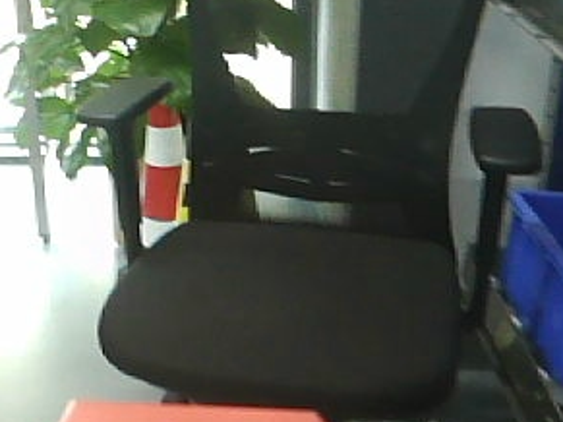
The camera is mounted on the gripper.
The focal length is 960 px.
The camera depth at the black office chair at [291, 324] is 1.27 meters.
The distance separating the spot at [29, 237] and the spot at [416, 8] is roughly 1.35 meters.
The spot at [132, 330] lies at roughly 1.25 meters from the camera.
The vector from the black office chair at [291, 324] to the spot at [130, 281] has a length of 0.25 meters.
